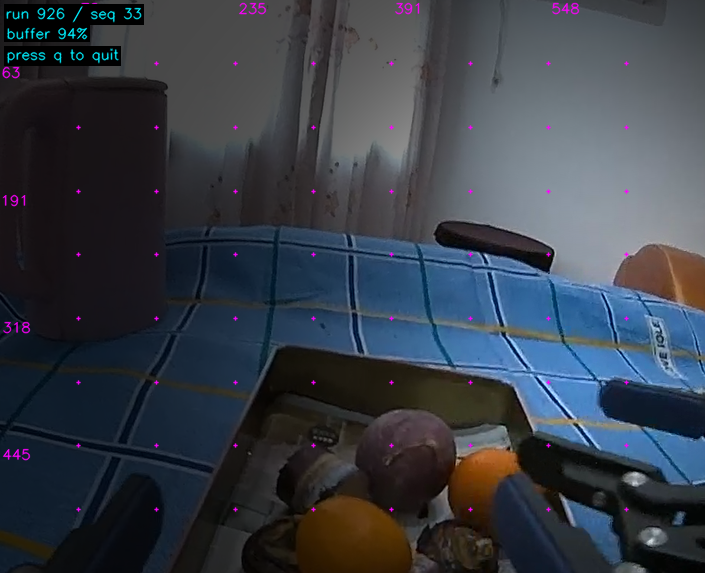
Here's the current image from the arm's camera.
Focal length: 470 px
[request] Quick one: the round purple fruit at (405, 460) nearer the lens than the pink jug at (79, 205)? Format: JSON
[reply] {"result": true}
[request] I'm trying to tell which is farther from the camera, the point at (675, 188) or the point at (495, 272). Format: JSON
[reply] {"result": "point at (675, 188)"}
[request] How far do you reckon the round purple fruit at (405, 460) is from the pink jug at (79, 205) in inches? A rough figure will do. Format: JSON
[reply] {"result_in": 12}
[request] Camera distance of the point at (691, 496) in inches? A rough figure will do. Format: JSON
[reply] {"result_in": 4}
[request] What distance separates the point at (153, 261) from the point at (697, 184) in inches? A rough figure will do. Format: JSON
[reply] {"result_in": 106}
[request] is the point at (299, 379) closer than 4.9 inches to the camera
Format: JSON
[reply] {"result": false}
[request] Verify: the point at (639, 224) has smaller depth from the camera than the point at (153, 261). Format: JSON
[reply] {"result": false}
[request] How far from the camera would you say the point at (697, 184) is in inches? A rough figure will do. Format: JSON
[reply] {"result_in": 79}
